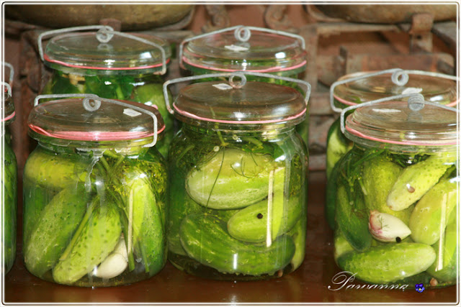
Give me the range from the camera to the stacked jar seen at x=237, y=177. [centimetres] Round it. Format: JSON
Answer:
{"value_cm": 80}
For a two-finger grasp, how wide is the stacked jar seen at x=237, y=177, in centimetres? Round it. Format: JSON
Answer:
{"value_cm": 11}
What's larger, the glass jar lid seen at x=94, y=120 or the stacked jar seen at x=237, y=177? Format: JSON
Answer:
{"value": "stacked jar"}
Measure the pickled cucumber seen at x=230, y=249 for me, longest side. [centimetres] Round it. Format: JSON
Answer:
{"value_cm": 9}
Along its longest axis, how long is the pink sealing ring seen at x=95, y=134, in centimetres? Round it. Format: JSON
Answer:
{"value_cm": 10}
